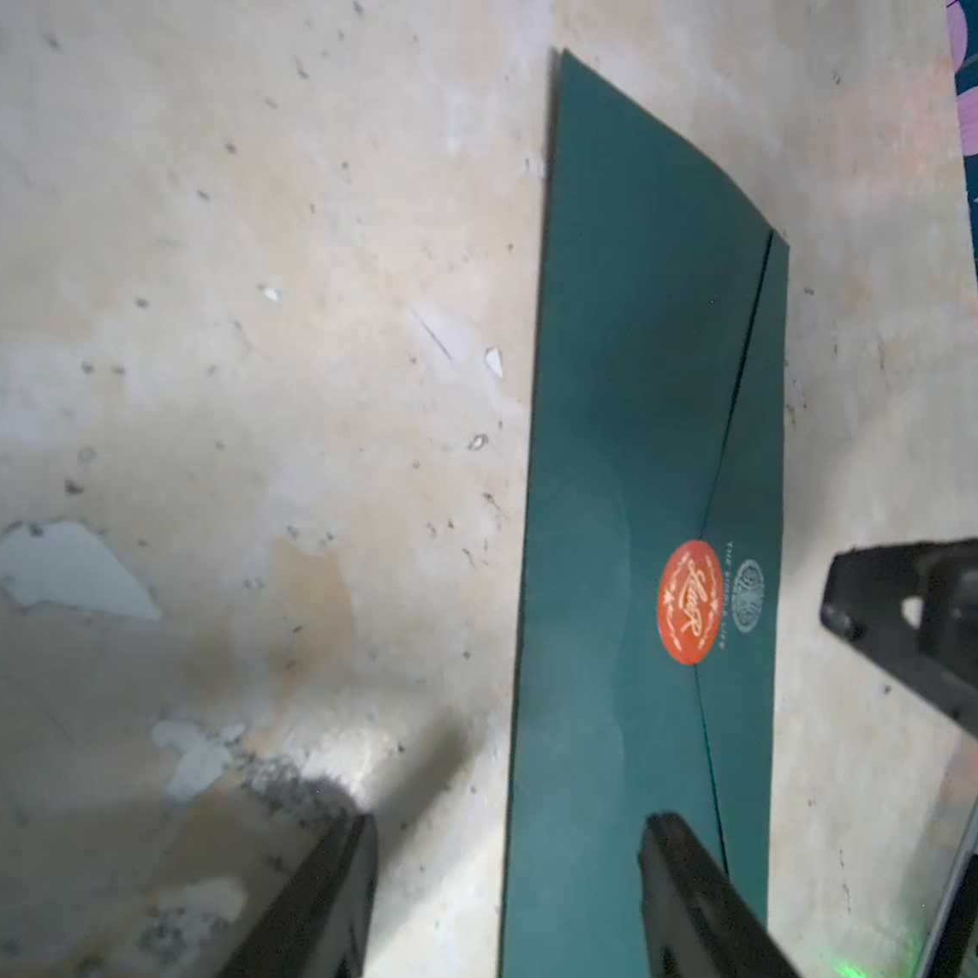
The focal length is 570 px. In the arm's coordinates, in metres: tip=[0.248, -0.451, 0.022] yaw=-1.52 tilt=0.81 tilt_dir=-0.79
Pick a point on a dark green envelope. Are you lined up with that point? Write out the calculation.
Dark green envelope: pixel (642, 733)
Spot straight below the gripper: (481, 816)
Error right in the image ≈ 0.045 m
Error up in the image ≈ 0.005 m
Image right, in the arm's axes = (cos(yaw), sin(yaw)) = (cos(-1.52), sin(-1.52)) = (0.051, -0.999)
Image up, in the arm's axes = (-sin(yaw), cos(yaw)) = (0.999, 0.051)
Move = error right × image right + error up × image up = 0.045 × (0.051, -0.999) + 0.005 × (0.999, 0.051) = (0.007, -0.045) m
New position = tip + move = (0.248, -0.451) + (0.007, -0.045) = (0.255, -0.496) m
Length of the move = √(0.007² + (-0.045)²) = 0.046 m
Lined up (within 0.02 m)? 0.046 ≥ 0.02, so no
